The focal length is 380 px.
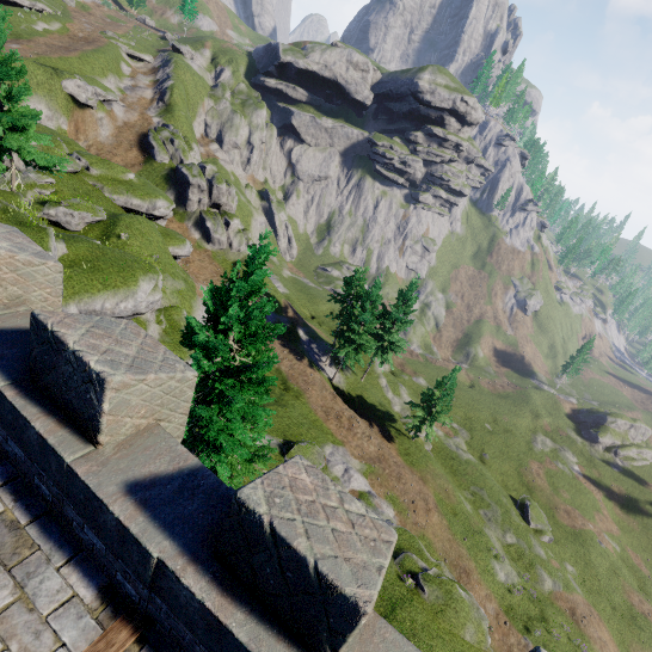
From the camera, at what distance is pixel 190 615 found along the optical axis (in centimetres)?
352

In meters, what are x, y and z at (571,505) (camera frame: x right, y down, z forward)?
(32.41, 23.58, 50.44)

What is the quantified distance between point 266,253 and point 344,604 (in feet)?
36.4

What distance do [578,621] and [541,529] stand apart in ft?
30.4

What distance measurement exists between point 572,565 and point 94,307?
167 feet

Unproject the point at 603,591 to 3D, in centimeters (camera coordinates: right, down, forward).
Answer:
(2897, 2758, 4015)

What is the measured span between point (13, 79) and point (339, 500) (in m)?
25.5

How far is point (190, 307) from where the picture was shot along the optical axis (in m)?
30.9

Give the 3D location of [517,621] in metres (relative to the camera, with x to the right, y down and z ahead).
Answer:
(14.61, 22.38, 29.60)

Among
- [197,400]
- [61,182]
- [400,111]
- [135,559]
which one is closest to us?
[135,559]

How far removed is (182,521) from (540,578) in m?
44.0

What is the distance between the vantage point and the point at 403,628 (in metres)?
20.5

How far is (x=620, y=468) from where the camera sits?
6202cm

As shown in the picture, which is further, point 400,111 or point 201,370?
point 400,111

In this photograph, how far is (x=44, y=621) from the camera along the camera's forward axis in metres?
3.79

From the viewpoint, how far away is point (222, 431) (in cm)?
1509

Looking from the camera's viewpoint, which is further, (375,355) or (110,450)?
(375,355)

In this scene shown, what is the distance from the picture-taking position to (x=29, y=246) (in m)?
5.85

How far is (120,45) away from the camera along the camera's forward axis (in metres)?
62.1

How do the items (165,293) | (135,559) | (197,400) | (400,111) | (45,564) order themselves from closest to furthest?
(135,559)
(45,564)
(197,400)
(165,293)
(400,111)

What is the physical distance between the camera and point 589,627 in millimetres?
33490

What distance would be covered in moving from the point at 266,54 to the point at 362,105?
73.2 ft

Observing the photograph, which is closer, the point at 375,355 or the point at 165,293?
the point at 165,293
